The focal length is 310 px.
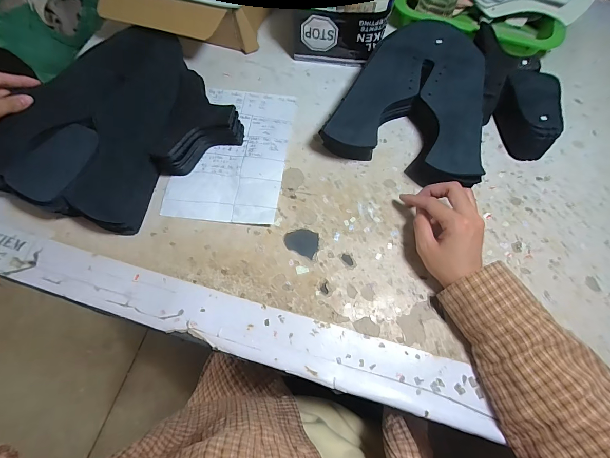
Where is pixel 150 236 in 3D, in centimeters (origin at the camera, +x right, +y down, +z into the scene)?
(-19.1, 1.0, 38.4)

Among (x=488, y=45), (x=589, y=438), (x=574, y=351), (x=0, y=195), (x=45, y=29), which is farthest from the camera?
(x=45, y=29)

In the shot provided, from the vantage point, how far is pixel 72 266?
14.64 inches

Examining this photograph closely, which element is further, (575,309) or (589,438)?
(575,309)

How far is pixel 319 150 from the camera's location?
43.2 cm

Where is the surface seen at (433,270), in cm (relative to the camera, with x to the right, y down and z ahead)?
(14.0, 4.6, 34.0)

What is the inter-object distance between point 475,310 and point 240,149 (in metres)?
0.345

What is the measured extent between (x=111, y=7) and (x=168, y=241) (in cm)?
34.5

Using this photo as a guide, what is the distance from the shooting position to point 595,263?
1.230 feet

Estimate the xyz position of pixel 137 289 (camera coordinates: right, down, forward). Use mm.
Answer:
(-195, 70, 361)

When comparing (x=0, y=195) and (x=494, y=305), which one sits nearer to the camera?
(x=494, y=305)

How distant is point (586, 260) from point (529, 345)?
17.1 cm

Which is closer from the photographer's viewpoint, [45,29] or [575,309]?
[575,309]

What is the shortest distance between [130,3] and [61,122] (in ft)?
0.646

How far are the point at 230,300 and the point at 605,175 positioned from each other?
1.733 feet

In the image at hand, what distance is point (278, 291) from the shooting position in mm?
361

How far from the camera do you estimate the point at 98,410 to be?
108.2cm

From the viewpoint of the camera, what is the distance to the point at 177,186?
1.330ft

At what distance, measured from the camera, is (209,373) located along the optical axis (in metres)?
0.524

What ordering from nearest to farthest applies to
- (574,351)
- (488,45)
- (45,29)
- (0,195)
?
(574,351) < (0,195) < (488,45) < (45,29)

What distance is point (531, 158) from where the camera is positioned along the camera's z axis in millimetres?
425

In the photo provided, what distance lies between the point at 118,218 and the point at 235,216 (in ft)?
0.437

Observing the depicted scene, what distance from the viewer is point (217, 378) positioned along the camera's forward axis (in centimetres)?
50.4
